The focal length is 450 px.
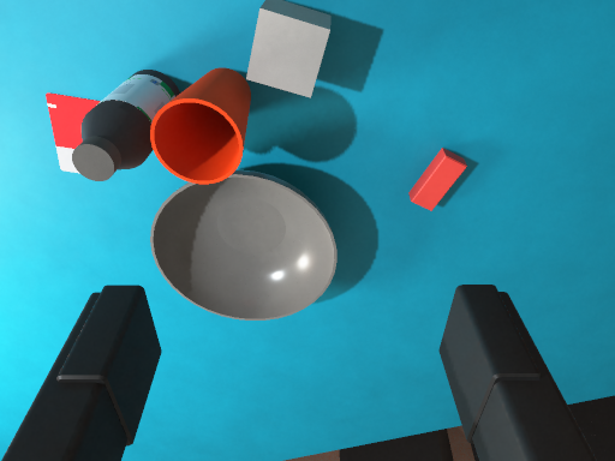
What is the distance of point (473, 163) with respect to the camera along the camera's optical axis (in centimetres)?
45.6

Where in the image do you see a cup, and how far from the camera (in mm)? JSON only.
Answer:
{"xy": [203, 130], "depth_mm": 406}

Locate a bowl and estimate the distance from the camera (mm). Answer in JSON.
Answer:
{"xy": [244, 246], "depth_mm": 528}

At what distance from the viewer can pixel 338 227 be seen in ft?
1.674

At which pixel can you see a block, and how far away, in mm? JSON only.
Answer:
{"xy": [288, 47], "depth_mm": 346}

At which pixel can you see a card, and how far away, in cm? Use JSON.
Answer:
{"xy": [67, 125], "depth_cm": 45.1}

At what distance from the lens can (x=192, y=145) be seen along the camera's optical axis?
1.259 ft

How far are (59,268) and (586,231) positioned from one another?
2.065 feet

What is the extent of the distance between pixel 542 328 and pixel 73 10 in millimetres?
635

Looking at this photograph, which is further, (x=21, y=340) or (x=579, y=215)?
(x=21, y=340)

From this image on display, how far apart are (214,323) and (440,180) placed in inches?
14.04

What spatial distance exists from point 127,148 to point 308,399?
51.3 cm

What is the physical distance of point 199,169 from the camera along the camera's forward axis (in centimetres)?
36.6

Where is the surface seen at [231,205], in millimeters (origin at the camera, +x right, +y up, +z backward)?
(-84, 27, -495)

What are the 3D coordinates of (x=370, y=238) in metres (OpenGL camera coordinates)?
(0.073, -0.009, -0.517)

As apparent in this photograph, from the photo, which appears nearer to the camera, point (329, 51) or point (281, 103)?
point (329, 51)

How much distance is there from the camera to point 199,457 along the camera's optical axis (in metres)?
0.834

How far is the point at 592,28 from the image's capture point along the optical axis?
377 mm

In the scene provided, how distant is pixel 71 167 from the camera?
1.574ft

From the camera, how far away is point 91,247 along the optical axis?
1.791 feet

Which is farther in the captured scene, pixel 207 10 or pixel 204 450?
pixel 204 450

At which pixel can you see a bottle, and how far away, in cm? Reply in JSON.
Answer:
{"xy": [121, 125], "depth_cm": 33.6}
